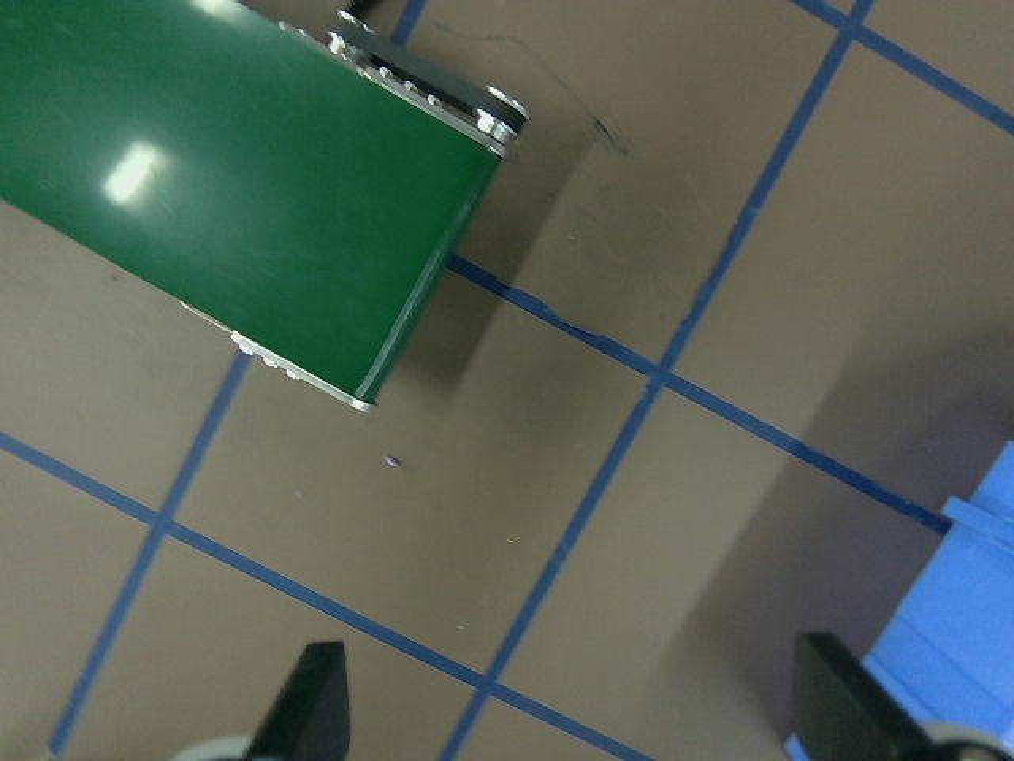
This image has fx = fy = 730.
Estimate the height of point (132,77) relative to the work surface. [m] Relative to the work surface, the height of point (132,77) is 0.068 m.
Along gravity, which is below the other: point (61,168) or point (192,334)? Of point (61,168) and point (192,334), point (192,334) is lower.
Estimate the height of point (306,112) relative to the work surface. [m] Relative to the work surface, the height of point (306,112) is 0.069 m.
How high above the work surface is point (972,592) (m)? Relative to the work surface, the height of point (972,592) is 0.052 m.
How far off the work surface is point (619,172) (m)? Measured up from the work surface, point (619,172) is at 0.000 m.
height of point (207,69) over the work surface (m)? Point (207,69) is 0.068 m above the work surface.
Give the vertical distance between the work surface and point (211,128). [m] Relative to the work surface, the height of point (211,128) is 0.068 m.
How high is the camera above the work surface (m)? The lens's height over the work surface is 0.467 m.
